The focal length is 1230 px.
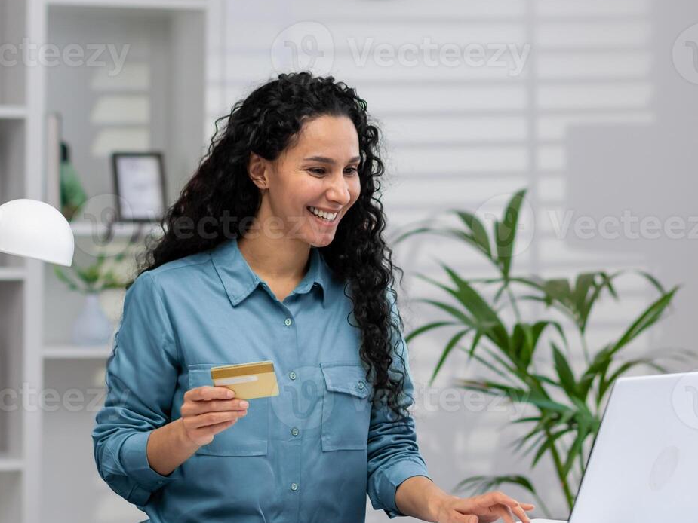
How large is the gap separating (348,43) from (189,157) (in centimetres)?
56

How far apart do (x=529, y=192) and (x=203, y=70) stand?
1.02m

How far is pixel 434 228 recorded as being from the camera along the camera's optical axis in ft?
11.5

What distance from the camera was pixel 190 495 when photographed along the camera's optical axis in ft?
6.57

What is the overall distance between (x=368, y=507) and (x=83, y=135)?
1.38 meters

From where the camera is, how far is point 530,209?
3.59 metres

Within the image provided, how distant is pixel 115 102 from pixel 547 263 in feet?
4.37

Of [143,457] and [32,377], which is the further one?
[32,377]

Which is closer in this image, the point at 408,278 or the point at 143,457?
the point at 143,457

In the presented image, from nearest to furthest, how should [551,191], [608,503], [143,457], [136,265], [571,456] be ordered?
1. [608,503]
2. [143,457]
3. [136,265]
4. [571,456]
5. [551,191]

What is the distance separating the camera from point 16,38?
3.17 meters

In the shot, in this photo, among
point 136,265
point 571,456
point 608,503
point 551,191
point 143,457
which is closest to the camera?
point 608,503

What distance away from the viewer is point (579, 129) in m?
3.63

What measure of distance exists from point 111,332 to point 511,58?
4.57 ft

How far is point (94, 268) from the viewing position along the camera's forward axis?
322 cm

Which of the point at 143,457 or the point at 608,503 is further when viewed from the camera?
the point at 143,457

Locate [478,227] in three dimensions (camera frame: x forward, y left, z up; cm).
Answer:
(310, -33, 9)

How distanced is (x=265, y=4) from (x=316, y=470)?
171 centimetres

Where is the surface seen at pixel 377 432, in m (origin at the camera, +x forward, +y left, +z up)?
(2.14, -0.05, -0.30)

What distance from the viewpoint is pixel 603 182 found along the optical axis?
364 centimetres

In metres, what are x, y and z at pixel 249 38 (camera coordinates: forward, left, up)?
(3.36, 0.27, 0.61)

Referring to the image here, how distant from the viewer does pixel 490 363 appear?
3.45 meters

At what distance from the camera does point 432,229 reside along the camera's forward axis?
338 cm
